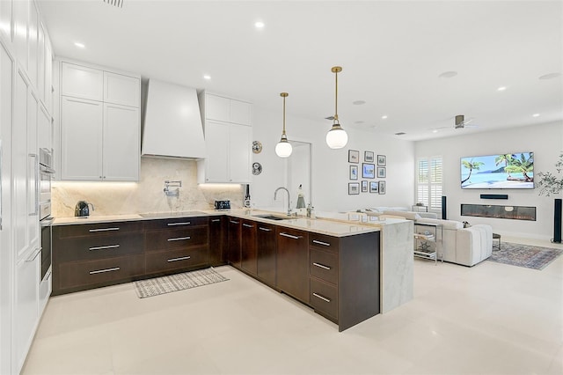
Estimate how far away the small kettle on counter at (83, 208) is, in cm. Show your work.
Opposite edges: (74, 208), (94, 208)
True size ≈ 26.4 cm
Size in pixels = 94 - 74 = 20 px
Focal length ≈ 280 px
Distance from the camera = focal length · true size / size in pixels = 280 · 26.4 / 20 = 369.6 cm
